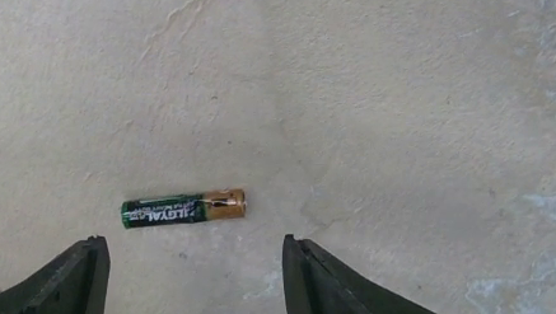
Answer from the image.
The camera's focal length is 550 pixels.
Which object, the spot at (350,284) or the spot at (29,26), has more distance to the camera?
the spot at (29,26)

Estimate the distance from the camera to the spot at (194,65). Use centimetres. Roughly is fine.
roughly 18 cm

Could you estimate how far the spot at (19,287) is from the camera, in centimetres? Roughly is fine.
roughly 10 cm

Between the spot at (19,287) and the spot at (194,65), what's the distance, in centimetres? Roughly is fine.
roughly 10 cm

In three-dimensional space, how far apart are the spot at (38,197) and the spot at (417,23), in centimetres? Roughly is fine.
roughly 14 cm

